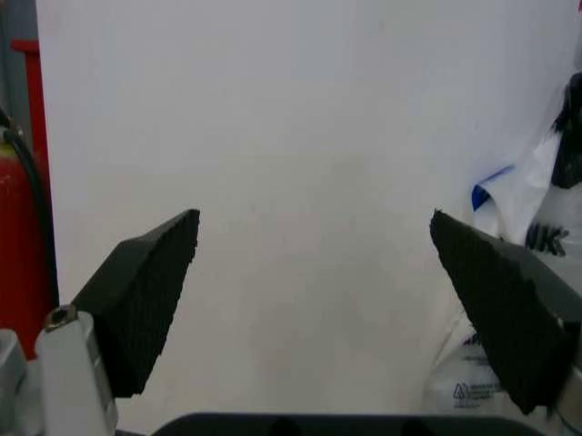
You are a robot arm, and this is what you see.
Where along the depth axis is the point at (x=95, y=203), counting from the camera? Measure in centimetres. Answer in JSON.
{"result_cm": 50.4}
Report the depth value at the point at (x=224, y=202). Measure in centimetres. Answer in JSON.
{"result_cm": 48.4}
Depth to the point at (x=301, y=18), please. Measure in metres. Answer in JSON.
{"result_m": 0.426}
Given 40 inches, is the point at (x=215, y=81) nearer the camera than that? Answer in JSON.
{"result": true}
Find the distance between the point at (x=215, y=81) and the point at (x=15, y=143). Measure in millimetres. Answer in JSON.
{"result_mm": 370}
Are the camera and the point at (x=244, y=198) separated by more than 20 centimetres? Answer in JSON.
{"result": true}
